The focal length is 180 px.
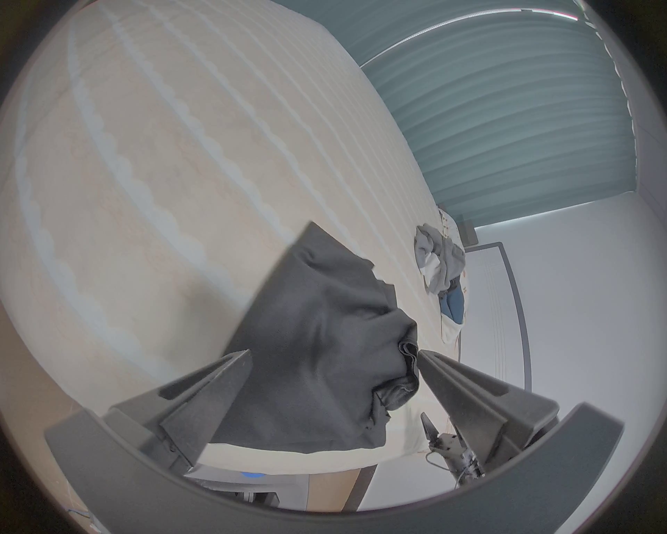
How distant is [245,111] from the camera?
0.494 ft

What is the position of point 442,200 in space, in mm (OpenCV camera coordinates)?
(1038, -630, 1480)

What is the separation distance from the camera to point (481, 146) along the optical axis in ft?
3.155

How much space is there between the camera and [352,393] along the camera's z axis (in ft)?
0.598

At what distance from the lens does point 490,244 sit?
122.2cm

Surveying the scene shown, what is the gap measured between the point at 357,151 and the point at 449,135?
1.319m

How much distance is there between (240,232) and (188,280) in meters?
0.057

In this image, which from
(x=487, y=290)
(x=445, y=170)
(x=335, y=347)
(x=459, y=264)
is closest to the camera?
(x=335, y=347)

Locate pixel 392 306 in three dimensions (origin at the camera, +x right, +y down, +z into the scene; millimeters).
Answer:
(99, 64, 285)

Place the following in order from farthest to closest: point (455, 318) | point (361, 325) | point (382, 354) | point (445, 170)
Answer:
point (445, 170) → point (455, 318) → point (382, 354) → point (361, 325)

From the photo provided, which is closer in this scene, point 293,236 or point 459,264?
point 293,236

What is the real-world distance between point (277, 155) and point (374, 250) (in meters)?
0.205

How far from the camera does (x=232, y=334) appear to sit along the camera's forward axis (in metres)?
0.120

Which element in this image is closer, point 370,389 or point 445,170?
point 370,389

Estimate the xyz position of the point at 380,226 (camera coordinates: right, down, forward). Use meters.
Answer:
(0.094, -0.078, 0.339)

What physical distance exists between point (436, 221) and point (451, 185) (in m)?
0.674

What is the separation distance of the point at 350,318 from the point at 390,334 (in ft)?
0.303

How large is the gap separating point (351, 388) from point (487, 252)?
63.48 inches

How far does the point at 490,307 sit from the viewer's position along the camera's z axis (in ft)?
3.097

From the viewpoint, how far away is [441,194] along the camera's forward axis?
1437 mm

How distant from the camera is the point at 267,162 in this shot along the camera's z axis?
0.168 meters

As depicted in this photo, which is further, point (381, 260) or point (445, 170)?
point (445, 170)

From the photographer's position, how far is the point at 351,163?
299mm
